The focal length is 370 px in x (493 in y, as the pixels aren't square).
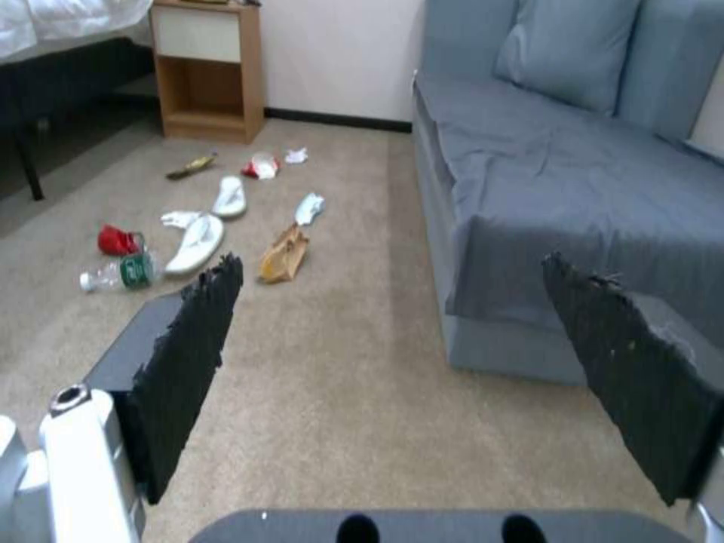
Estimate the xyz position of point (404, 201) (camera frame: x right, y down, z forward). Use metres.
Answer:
(0.159, -0.201, 1.407)

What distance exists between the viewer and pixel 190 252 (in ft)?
3.28

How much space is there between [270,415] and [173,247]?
0.59 meters

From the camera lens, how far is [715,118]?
3.428 feet

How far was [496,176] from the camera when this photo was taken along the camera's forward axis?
69.8 centimetres

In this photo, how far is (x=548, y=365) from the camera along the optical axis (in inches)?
29.91

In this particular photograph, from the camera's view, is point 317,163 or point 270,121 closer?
point 317,163

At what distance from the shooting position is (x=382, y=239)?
1184mm

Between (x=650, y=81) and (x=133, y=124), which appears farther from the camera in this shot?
(x=133, y=124)

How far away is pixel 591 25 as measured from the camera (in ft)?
4.02

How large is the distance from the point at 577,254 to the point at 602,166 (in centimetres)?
33.1

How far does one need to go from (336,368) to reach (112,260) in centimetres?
68.4

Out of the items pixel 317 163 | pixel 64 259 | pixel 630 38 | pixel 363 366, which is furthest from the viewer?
pixel 317 163

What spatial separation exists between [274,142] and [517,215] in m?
1.42

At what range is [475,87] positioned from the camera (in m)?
1.43

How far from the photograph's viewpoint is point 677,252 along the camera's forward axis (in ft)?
1.97

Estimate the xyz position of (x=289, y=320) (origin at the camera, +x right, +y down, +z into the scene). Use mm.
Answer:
(-175, 87, 872)

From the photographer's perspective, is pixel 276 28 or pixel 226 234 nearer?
pixel 226 234

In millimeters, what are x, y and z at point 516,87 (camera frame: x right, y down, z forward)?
(638, -574, 1511)

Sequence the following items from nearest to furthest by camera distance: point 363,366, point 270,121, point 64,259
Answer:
point 363,366, point 64,259, point 270,121

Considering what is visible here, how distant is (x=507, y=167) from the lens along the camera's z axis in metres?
0.74

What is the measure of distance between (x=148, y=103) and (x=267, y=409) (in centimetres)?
190.8

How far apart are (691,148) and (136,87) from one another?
2406mm
